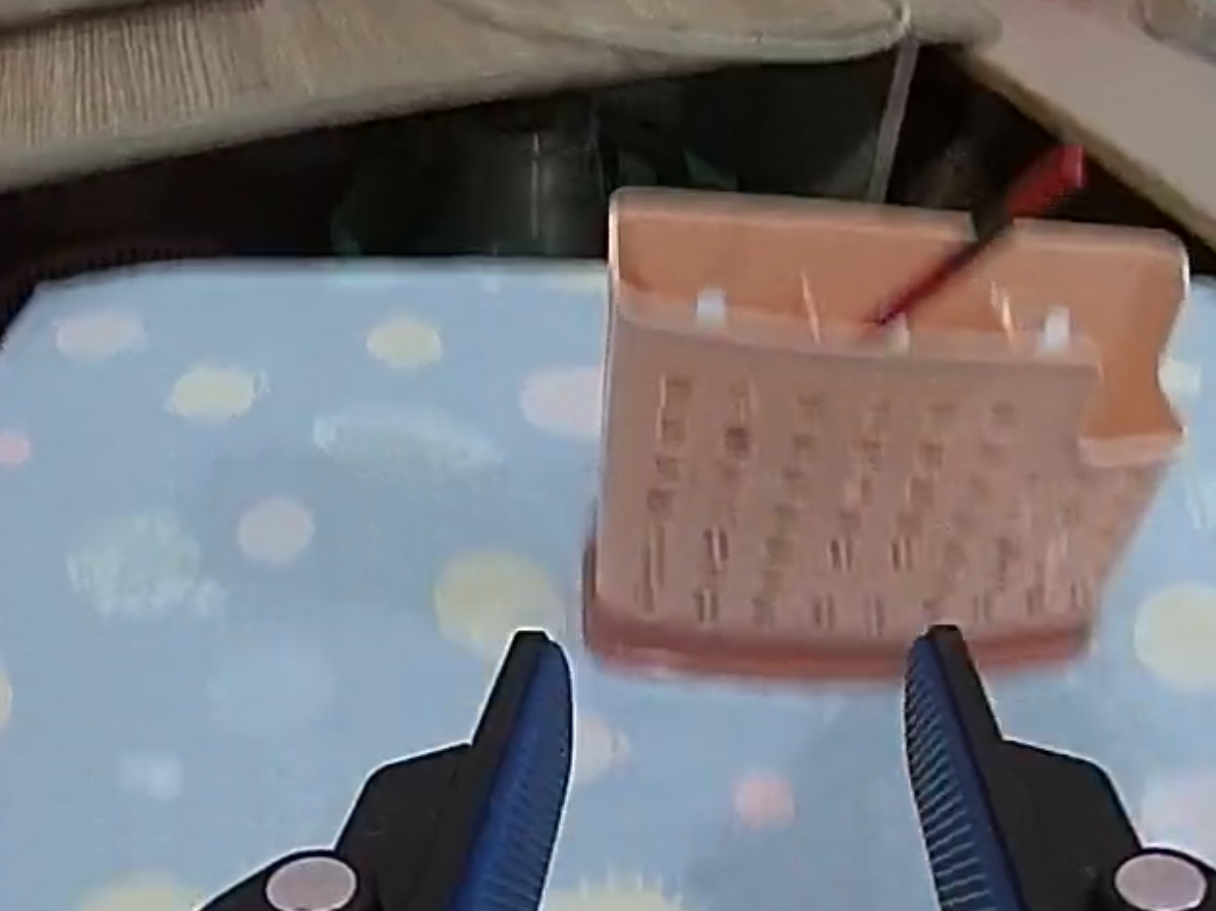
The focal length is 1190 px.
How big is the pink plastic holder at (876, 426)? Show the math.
Physical span ≈ 16.1 cm
Edges: (873, 680), (903, 211)
Apparent span = √((903 - 873)² + (680 - 211)²) = 470 px
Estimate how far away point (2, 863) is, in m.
0.288
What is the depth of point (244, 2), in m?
0.657
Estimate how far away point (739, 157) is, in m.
1.010
